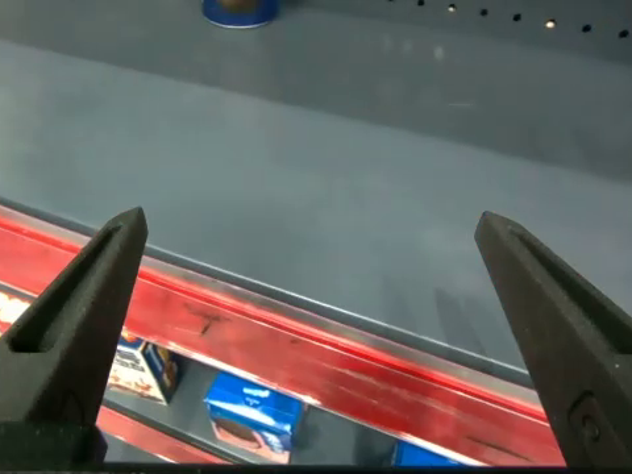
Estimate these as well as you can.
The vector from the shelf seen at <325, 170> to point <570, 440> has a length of 0.194 metres.
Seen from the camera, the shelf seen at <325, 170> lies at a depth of 0.258 metres.
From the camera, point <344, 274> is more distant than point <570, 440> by 0.126 metres.
